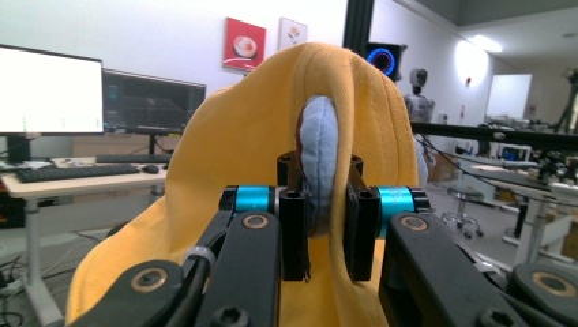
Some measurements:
Checking: how far is the surface at (461, 192) from my camera right now, in m?
2.98 m
how far away is the surface at (544, 98) from the camera in this shot
Give it in m.
4.61 m
Find the distance between the surface at (368, 36) and the camera. Give it in m.
1.18 m
Relative to the camera, is the surface at (356, 239) farther off than the surface at (86, 164)? True or false?
False
Estimate, in the real 3D scene, the distance from the surface at (544, 98) to the surface at (502, 21). Give it in m.
1.44 m
The surface at (502, 21) vs the surface at (122, 18): is the first one nearer the camera? True or false?
False
